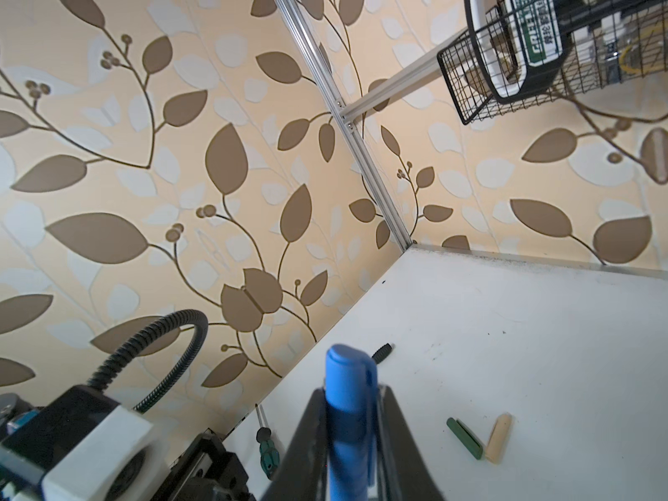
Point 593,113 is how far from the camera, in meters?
~0.368 m
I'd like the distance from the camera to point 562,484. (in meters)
~0.294 m
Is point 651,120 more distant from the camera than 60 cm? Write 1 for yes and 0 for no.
0
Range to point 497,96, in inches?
~12.2 in
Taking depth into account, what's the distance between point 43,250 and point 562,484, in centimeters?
~86.4 cm
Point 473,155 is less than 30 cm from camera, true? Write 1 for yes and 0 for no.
0
